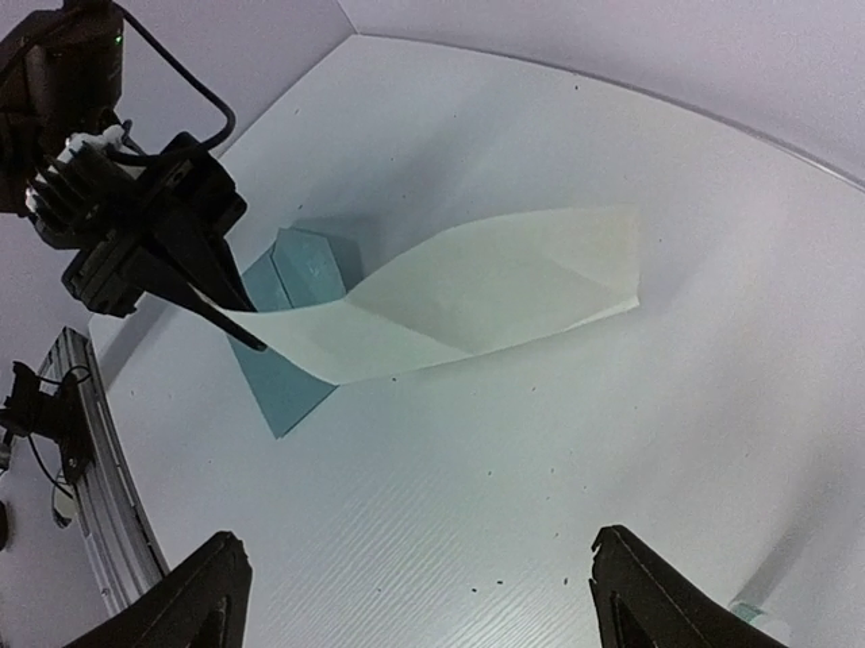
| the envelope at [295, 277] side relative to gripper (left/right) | left |
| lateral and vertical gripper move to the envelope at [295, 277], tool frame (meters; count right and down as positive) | (-0.132, 0.082) |
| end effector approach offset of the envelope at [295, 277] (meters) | 0.400 |
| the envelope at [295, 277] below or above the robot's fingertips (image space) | above |
